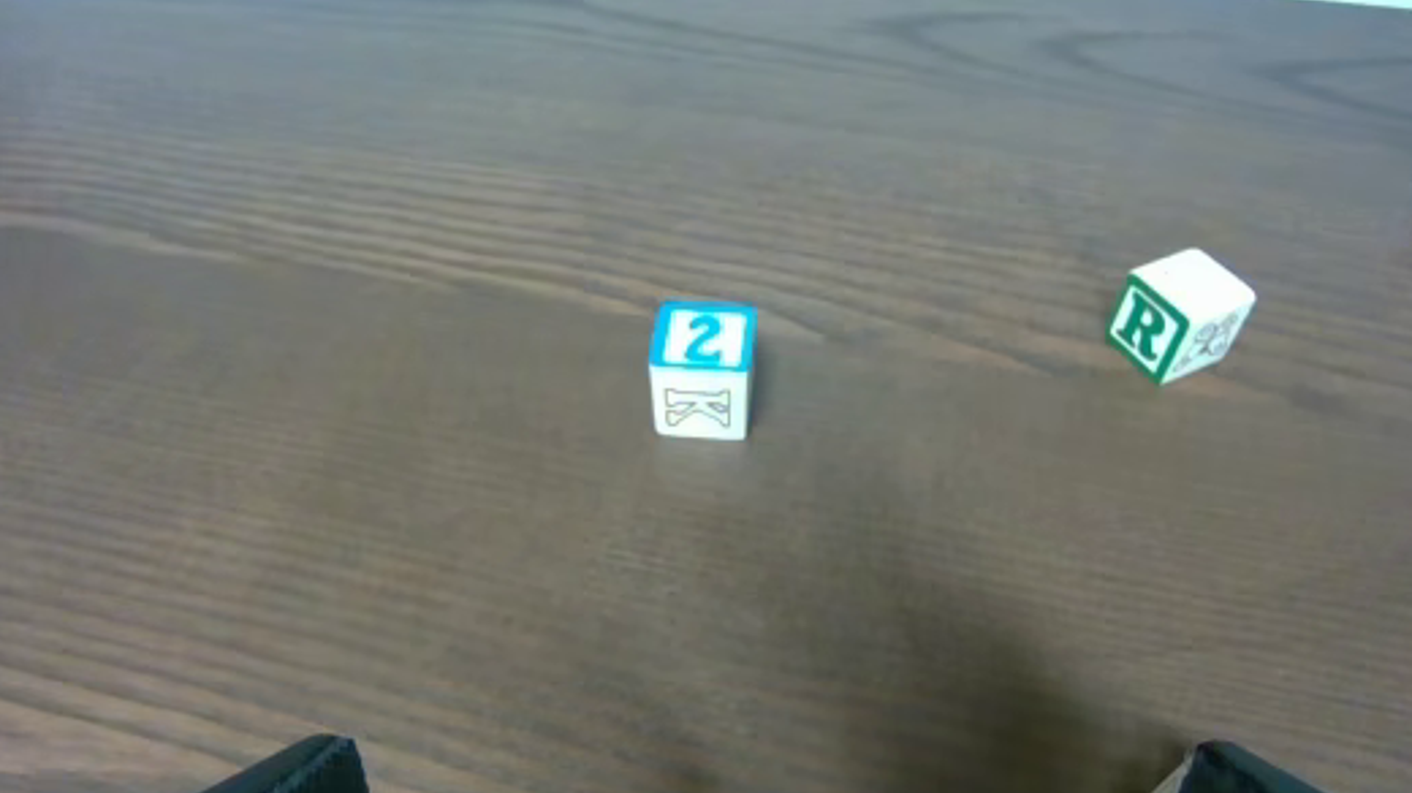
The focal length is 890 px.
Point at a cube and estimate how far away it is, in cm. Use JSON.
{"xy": [707, 329], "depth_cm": 26.4}
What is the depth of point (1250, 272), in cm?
34.3
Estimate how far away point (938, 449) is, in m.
0.280
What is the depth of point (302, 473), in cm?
26.6
